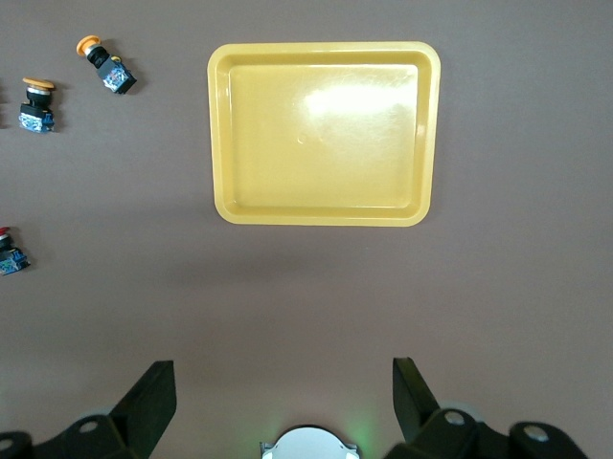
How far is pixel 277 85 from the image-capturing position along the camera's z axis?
56.0 centimetres

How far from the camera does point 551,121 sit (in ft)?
1.779

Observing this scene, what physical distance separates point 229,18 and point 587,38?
0.508 meters

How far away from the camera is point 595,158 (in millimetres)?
550

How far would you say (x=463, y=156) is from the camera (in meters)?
0.564

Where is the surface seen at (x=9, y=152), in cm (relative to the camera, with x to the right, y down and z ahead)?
(-50.4, -13.2, 61.7)

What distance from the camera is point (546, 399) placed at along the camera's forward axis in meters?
0.653

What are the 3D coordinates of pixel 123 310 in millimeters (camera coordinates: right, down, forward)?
(-338, 145, 672)

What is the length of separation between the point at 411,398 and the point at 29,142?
2.386 feet

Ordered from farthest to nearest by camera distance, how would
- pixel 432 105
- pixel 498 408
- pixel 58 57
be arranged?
pixel 498 408 > pixel 58 57 > pixel 432 105

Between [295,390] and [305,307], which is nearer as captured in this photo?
[305,307]

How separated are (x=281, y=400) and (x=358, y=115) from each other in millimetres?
527

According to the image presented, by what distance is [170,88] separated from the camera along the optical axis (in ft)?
1.877

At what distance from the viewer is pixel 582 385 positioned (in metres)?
0.641

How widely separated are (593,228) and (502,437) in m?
0.615

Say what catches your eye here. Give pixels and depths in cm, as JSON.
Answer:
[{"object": "yellow tray", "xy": [323, 134], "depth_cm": 57.2}]

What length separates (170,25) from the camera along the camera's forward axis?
55.0cm

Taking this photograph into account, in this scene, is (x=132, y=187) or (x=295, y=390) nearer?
(x=132, y=187)
